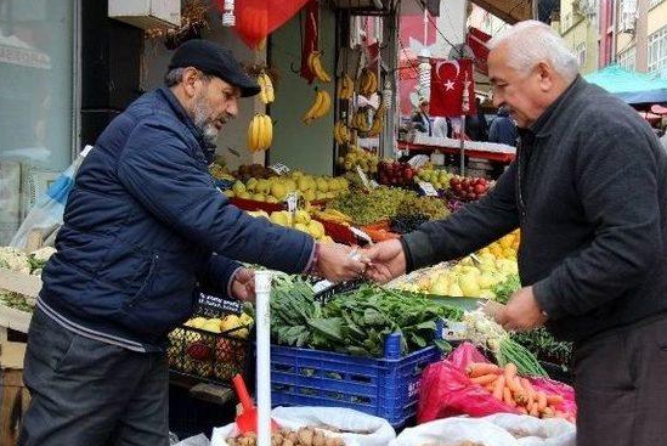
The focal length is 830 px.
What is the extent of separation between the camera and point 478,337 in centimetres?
471

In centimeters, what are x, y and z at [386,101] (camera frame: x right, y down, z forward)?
(91, -206, 1409)

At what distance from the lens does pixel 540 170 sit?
2753 millimetres

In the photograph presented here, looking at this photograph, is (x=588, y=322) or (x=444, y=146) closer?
(x=588, y=322)

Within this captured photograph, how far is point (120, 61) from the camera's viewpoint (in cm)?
568

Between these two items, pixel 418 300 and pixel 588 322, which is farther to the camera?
pixel 418 300

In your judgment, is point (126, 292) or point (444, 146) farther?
point (444, 146)

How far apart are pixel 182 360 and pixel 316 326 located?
88 cm

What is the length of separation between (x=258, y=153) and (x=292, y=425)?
281 inches

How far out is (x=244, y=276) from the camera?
3.43m

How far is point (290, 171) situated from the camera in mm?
10420

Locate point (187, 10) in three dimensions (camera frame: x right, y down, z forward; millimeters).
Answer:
(-1279, -1865, 7330)

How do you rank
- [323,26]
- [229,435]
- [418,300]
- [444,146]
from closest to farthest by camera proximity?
[229,435] < [418,300] < [323,26] < [444,146]

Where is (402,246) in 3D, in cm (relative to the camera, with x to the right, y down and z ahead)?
(29, 10, 348)

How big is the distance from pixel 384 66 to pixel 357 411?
13.2m

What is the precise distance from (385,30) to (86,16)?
37.9 feet

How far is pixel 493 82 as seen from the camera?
2.84 metres

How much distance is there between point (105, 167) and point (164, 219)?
30cm

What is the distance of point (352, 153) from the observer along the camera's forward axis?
1326 centimetres

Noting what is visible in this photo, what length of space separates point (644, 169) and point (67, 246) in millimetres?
1950

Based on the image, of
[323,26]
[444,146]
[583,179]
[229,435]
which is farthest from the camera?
[444,146]

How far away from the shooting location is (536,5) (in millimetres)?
12063

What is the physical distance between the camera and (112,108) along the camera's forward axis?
5.58 meters
